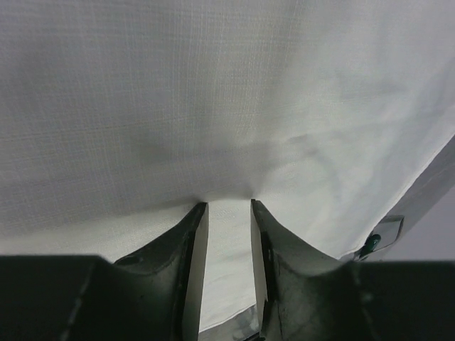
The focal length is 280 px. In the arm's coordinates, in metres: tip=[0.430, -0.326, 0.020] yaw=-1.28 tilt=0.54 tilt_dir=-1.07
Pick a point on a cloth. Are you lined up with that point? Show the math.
Cloth: pixel (146, 108)
Spot straight below the gripper: (222, 198)
Gap right in the picture ≈ -0.028 m
Gap up in the picture ≈ 0.066 m
Picture right, in the arm's axes = (cos(yaw), sin(yaw)) = (cos(-1.28), sin(-1.28)) = (0.287, -0.958)
Picture up, in the arm's axes = (-sin(yaw), cos(yaw)) = (0.958, 0.287)
Move = gap right * picture right + gap up * picture up = -0.028 * (0.287, -0.958) + 0.066 * (0.958, 0.287) = (0.055, 0.046) m
Target = tip + move = (0.430, -0.326) + (0.055, 0.046) = (0.485, -0.280) m
Length of the move = sqrt(0.055^2 + 0.046^2) = 0.072 m
Lined up (within 0.02 m)? 0.072 >= 0.02, so no
